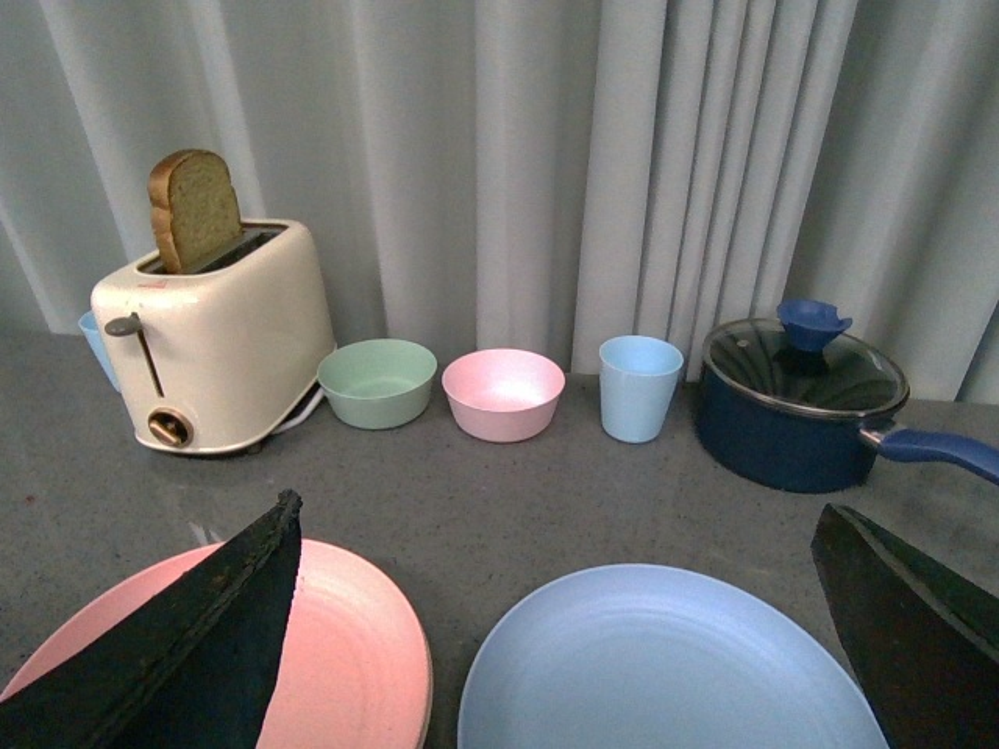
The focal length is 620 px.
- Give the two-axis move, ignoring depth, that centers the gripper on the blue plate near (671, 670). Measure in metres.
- right 0.096m; down 0.271m
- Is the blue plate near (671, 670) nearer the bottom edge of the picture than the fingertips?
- yes
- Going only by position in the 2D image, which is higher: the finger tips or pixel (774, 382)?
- pixel (774, 382)
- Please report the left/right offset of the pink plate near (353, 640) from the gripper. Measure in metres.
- left 0.098m
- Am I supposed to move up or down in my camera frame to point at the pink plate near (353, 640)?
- down
